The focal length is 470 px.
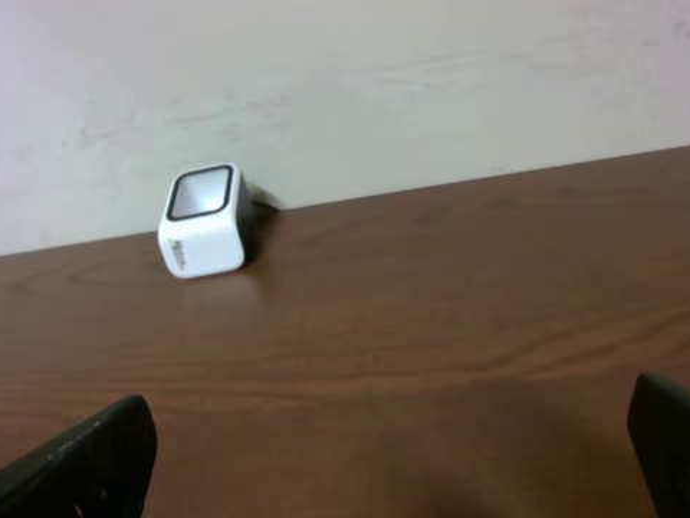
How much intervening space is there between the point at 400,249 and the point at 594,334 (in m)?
0.213

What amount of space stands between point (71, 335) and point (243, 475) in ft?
0.948

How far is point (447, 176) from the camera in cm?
58.5

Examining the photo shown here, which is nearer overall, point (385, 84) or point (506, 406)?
point (506, 406)

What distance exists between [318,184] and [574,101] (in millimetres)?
325

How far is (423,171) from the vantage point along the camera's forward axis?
0.586 m

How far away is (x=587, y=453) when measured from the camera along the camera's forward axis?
0.248m

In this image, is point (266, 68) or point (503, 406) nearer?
point (503, 406)

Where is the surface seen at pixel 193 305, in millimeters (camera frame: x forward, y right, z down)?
(480, -151, 47)

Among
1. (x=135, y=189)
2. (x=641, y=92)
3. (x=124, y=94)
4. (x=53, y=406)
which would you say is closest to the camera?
(x=53, y=406)

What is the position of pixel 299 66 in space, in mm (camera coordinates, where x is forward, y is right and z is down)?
(534, -51, -219)

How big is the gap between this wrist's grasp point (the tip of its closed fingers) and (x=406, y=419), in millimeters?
218

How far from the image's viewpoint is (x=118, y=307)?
511mm

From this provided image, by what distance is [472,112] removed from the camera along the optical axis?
0.541 meters

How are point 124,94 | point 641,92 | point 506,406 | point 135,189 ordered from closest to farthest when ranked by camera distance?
point 506,406, point 641,92, point 124,94, point 135,189

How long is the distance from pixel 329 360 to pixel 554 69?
1.343ft

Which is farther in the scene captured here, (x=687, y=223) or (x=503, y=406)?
(x=687, y=223)

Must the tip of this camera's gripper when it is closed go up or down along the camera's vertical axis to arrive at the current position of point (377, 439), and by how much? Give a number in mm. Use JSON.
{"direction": "down", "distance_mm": 78}

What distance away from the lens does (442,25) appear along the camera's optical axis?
497mm

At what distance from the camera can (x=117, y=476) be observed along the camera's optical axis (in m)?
0.082

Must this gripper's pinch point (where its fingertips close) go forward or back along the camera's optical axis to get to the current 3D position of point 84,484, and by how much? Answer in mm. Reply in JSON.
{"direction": "back", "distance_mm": 21}

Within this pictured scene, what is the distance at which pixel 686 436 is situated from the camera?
2.80 inches

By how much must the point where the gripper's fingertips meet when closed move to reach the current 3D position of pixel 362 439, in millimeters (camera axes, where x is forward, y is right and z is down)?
(199, 5, 79)

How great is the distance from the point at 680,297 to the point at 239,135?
49.2 centimetres

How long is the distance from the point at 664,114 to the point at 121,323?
2.121 feet

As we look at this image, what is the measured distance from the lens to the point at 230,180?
535 mm

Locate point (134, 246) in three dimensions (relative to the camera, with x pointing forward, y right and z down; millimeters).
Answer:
(640, -278, -16)
